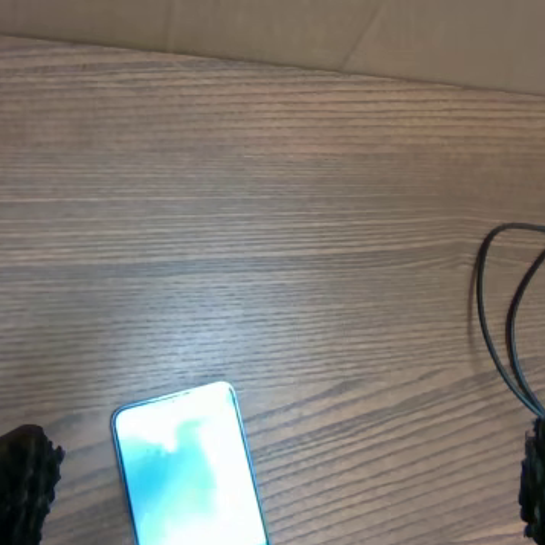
| the phone distance from fingertips | 22.6 cm |
